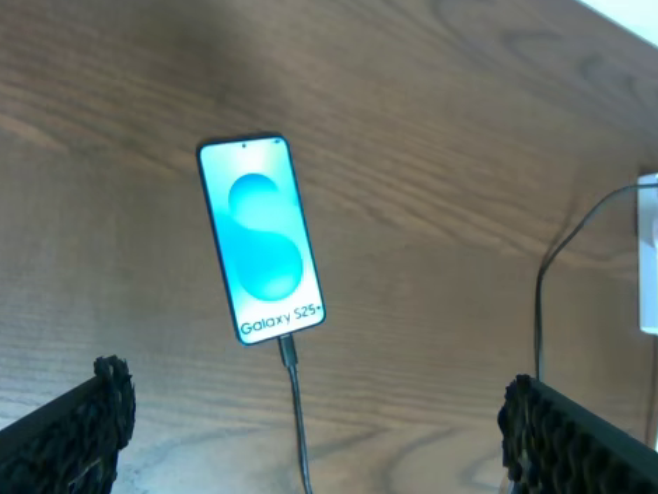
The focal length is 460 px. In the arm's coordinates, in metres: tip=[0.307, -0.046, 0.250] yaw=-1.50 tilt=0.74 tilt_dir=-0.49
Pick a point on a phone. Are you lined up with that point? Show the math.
Phone: at (269, 272)
Spot straight below the gripper: (157, 338)
Offset right in the image ≈ 0.080 m
Offset up in the image ≈ 0.050 m
Image right, in the arm's axes = (cos(yaw), sin(yaw)) = (cos(-1.50), sin(-1.50)) = (0.071, -0.997)
Image up, in the arm's axes = (-sin(yaw), cos(yaw)) = (0.997, 0.071)
Move = offset right * image right + offset up * image up = 0.080 * (0.071, -0.997) + 0.050 * (0.997, 0.071) = (0.056, -0.076) m
Goal = tip + move = (0.307, -0.046) + (0.056, -0.076) = (0.363, -0.122) m
Distance to move = sqrt(0.056^2 + (-0.076)^2) = 0.094 m
Lined up (within 0.02 m)? 0.094 >= 0.02, so no
